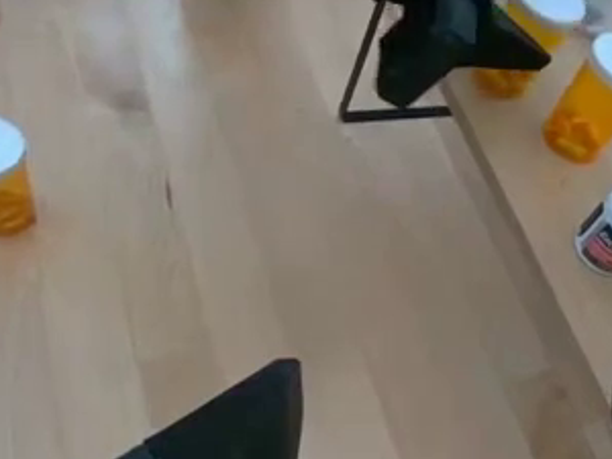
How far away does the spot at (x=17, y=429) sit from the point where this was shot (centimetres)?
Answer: around 39.4 centimetres
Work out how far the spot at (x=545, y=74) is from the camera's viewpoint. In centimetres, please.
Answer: around 43.3 centimetres
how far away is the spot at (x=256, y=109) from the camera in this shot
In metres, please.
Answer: around 0.570 metres
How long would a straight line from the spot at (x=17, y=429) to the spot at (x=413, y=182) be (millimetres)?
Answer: around 335 millimetres
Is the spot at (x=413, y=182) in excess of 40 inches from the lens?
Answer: no
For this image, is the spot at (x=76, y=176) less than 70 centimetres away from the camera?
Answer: yes
